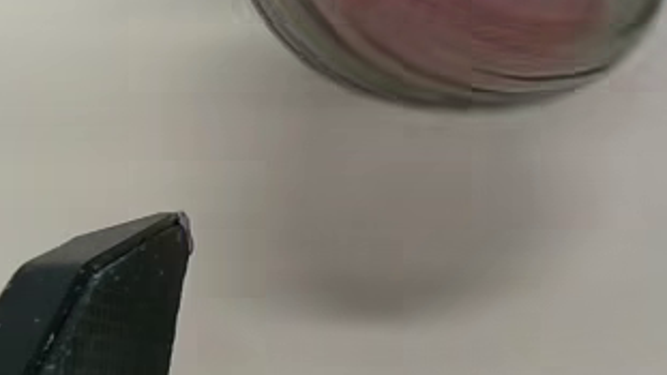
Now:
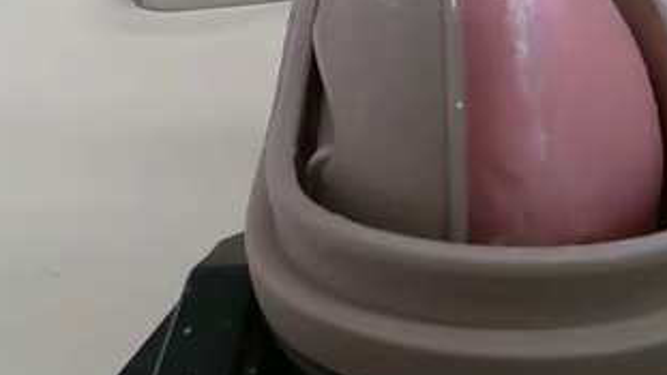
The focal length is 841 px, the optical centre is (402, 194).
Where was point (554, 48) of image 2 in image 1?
moved
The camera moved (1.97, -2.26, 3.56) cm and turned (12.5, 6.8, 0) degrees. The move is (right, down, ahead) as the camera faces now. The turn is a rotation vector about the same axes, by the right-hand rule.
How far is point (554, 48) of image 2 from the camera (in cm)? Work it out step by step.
Same point in image 1: it moved, so can't triangulate
Estimated depth ≈ 6.6 cm
